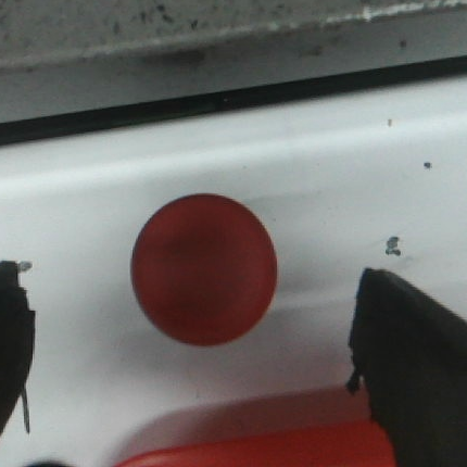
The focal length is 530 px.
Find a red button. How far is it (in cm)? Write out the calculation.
Location: (203, 268)
Edges: (204, 194), (204, 344)
Apparent size = 344 - 194 = 150 px
True size ~ 4.0 cm
Distance from the camera = focal length * true size / apparent size = 530 * 4.0 / 150 = 14.1 cm
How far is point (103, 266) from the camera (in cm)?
21.3
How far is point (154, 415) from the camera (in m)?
0.20
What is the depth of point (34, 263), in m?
0.21
